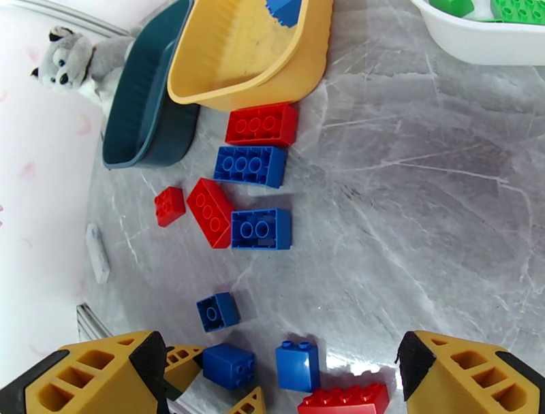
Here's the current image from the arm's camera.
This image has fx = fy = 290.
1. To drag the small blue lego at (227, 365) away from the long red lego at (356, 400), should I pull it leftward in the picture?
yes
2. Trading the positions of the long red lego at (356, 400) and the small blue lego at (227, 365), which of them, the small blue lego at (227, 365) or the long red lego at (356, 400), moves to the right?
the small blue lego
